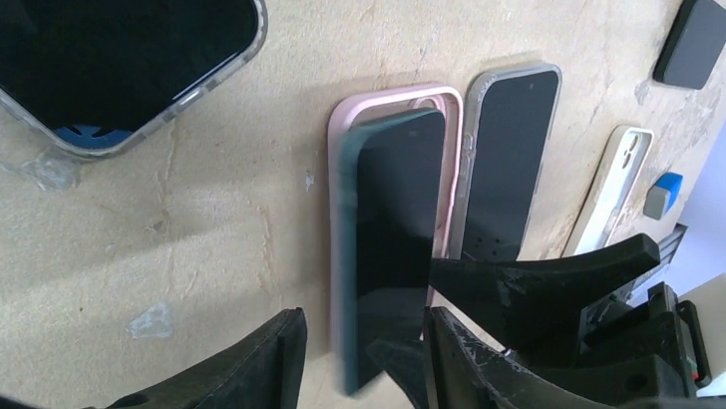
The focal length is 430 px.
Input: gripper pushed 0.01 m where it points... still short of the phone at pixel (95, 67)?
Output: yes
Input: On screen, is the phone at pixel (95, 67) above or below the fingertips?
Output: above
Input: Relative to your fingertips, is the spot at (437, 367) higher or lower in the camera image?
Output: lower
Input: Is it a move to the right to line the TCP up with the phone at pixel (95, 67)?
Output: no
